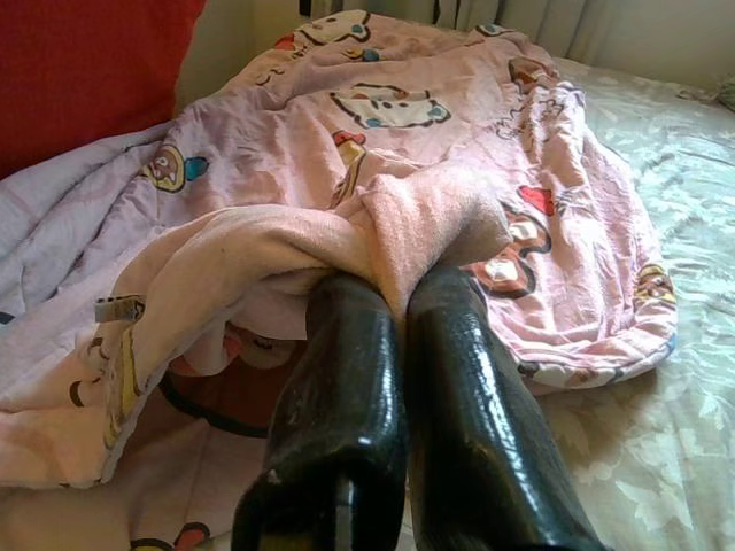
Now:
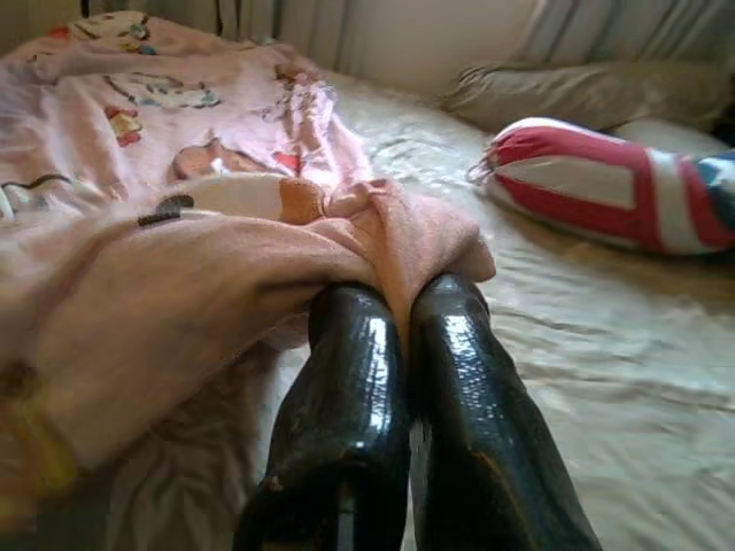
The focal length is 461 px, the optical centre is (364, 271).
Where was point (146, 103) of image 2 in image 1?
[373, 124]
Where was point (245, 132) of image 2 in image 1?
[480, 157]
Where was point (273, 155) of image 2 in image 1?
[519, 191]
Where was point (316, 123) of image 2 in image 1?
[572, 146]
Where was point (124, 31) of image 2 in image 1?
[346, 33]
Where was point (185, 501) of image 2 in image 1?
out of view
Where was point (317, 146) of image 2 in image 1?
[578, 181]
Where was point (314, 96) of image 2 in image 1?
[562, 105]
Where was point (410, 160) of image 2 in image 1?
[685, 186]
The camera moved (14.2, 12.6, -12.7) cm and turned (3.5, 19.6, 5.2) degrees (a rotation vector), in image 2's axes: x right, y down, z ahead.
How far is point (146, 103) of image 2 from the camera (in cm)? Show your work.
Match in image 1: (373, 124)
Lens distortion: small
With the camera's turn undone = (373, 124) rotated by (-3.5, -19.6, -5.2) degrees = (198, 154)
Parallax in x = 198 − 146 = 52 px
Pixels from centre = 198 − 364 = -166 px
Depth = (focal length × move right − pixels from centre × move ahead) ÷ parallax = (461 × 14.2 − (-166) × (-12.7)) ÷ 52 = (6546.2 − 2108.2) ÷ 52 = 4438 ÷ 52 = 85.3 cm
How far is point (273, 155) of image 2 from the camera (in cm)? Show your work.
Match in image 1: (519, 191)
Lens distortion: small
With the camera's turn undone = (519, 191) rotated by (-3.5, -19.6, -5.2) degrees = (349, 217)
Parallax in x = 349 − 273 = 76 px
Pixels from centre = 349 − 364 = -15 px
Depth = (focal length × move right − pixels from centre × move ahead) ÷ parallax = (461 × 14.2 − (-15) × (-12.7)) ÷ 76 = (6546.2 − 190.5) ÷ 76 = 6355.7 ÷ 76 = 83.6 cm
